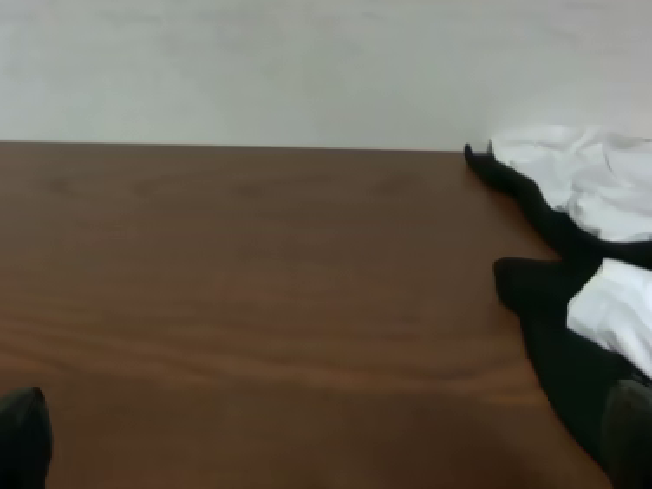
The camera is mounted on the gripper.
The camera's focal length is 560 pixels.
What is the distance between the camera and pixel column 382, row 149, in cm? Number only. 61.5
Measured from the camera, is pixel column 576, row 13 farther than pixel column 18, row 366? yes
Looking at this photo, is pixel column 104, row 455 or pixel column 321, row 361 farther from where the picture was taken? pixel column 321, row 361
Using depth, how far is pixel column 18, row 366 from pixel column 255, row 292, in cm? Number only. 15.8
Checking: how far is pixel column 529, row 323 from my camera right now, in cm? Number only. 36.6
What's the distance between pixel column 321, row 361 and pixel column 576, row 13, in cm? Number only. 41.0
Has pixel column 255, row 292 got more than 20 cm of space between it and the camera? yes
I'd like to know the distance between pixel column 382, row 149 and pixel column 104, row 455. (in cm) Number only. 42.5
